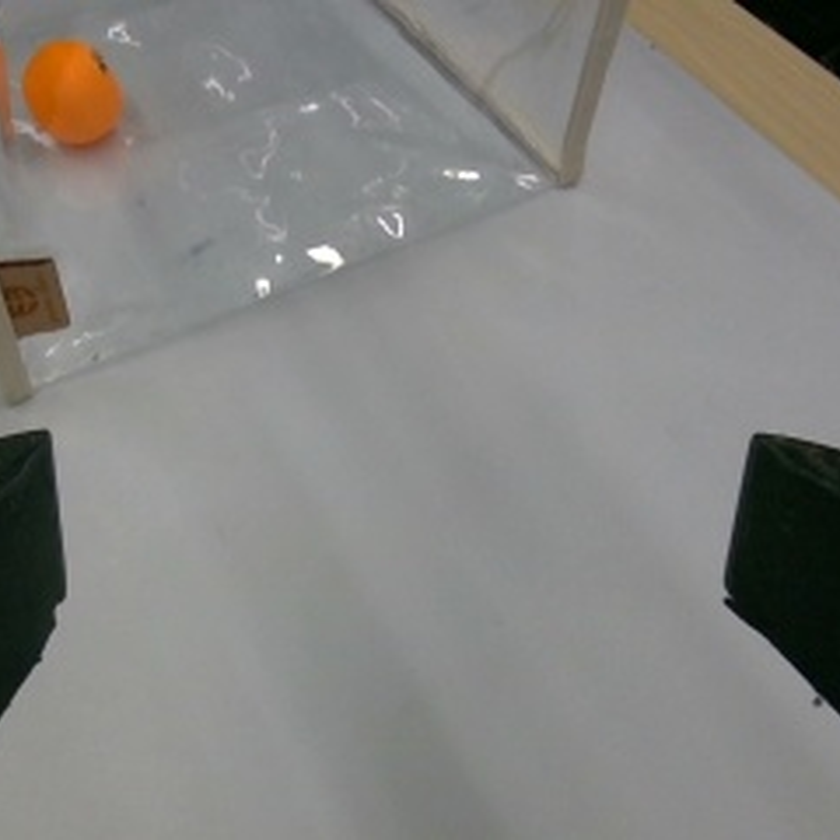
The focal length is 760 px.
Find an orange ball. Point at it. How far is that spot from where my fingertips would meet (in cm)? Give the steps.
Where the fingertips would meet: pixel (391, 462), depth ~ 11.2 cm
Orange ball: pixel (71, 92), depth ~ 32.0 cm
Forward = object depth - fingertip depth = 32.0 - 11.2 = 20.8 cm
Right of the fingertips ~ -11.8 cm
Down from the fingertips ~ -14.4 cm
Distance = sqrt(forward**2 + right**2 + down**2) = sqrt(20.8**2 + (-11.8)**2 + (-14.4)**2) = 27.9 cm
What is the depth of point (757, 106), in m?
0.39
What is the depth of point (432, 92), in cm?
35.9
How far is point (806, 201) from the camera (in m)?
0.33
